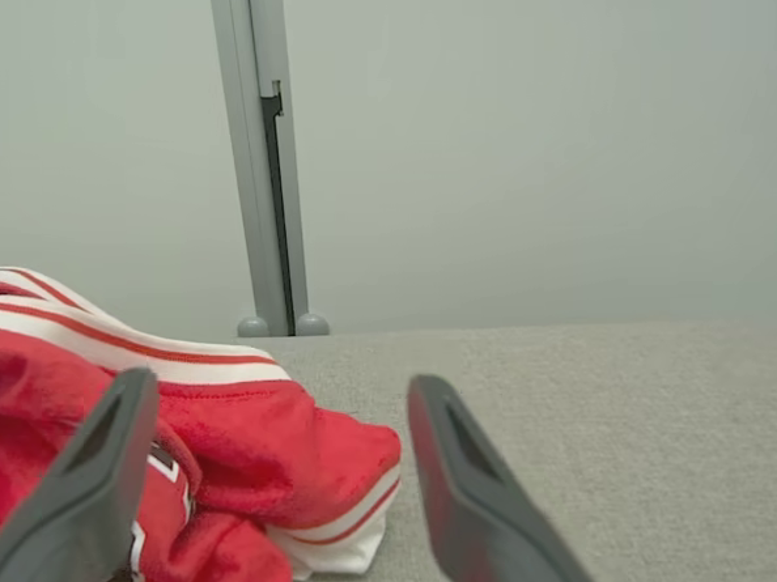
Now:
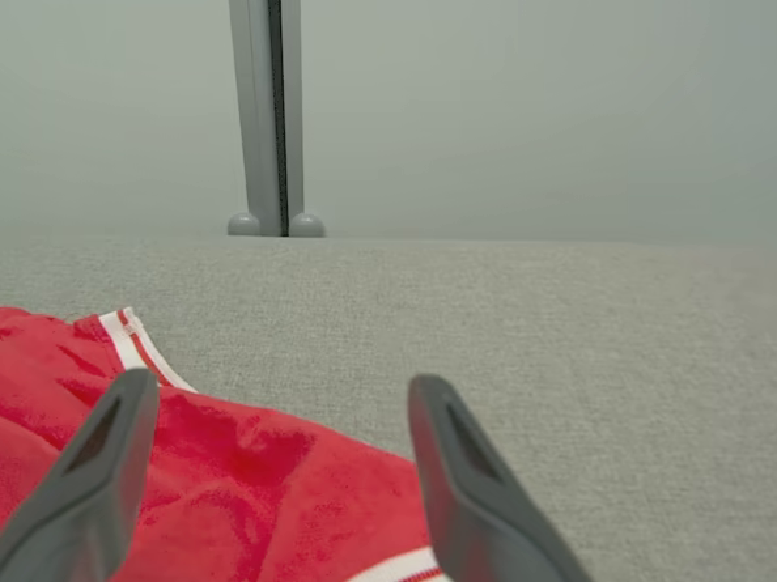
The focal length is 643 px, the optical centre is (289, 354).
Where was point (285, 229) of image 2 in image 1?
[292, 330]
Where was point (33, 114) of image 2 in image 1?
[54, 237]
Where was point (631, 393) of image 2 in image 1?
[622, 462]
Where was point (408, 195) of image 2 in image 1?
[406, 292]
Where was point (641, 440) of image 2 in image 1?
[634, 505]
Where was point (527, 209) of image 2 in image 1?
[520, 298]
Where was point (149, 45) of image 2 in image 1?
[160, 171]
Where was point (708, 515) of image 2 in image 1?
[703, 573]
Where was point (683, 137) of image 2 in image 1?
[659, 224]
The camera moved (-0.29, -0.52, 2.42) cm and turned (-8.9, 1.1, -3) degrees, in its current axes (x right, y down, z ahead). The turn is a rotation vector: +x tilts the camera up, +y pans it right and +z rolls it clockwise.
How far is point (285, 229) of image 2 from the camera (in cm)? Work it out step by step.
In image 1: (292, 330)
Lens distortion: small
Corrected for the turn = (292, 330) rotated by (8.9, -1.1, 3) degrees = (284, 228)
Shift in x = 284 − 285 = -1 px, too small to triangulate
Depth by eye ≈ 73.8 cm
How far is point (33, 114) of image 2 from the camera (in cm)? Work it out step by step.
In image 1: (54, 237)
Lens distortion: small
Corrected for the turn = (54, 237) rotated by (8.9, -1.1, 3) degrees = (39, 115)
Shift in x = 39 − 33 = 6 px, too small to triangulate
Depth by eye ≈ 68.7 cm
